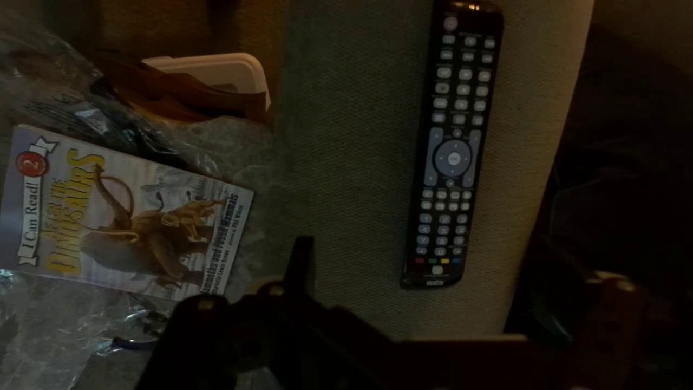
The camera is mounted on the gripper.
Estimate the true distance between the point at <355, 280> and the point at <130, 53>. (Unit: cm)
87.3 cm.
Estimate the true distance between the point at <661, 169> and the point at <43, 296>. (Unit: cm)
64.8 cm.
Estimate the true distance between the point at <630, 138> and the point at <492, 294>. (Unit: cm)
21.1 cm.
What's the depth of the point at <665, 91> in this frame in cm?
41.2 cm.
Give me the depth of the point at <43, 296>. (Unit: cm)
43.5 cm.
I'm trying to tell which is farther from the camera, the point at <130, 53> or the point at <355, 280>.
The point at <130, 53>.
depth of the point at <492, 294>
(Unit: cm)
37.1 cm.
